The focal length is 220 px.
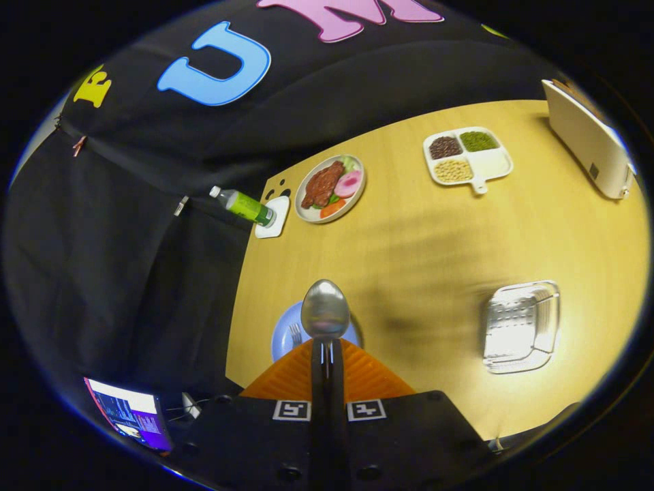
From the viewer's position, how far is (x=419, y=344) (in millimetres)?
265

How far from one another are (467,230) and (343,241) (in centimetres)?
23.7

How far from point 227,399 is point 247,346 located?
0.513 metres

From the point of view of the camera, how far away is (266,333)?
1.535ft

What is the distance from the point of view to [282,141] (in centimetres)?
64.0

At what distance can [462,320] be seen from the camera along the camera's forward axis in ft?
0.793

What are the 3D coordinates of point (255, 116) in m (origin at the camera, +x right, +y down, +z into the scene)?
(-0.208, -0.437, 0.527)

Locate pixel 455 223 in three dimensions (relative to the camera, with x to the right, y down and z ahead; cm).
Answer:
(20.0, -4.2, 30.6)

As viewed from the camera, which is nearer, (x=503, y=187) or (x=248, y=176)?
(x=503, y=187)

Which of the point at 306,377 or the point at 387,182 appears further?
the point at 387,182

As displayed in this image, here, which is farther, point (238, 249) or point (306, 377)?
point (238, 249)

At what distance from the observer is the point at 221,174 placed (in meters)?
0.815

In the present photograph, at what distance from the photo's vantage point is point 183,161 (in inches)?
27.70

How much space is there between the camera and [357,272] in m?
0.388

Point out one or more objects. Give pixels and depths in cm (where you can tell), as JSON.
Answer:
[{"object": "blue plate", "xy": [283, 337], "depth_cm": 41.1}, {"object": "spoon", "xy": [325, 310]}, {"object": "wire cutlery holder", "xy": [520, 326]}]

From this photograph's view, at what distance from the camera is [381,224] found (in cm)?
39.8

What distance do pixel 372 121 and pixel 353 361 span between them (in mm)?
648

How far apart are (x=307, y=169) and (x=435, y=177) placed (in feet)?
1.398
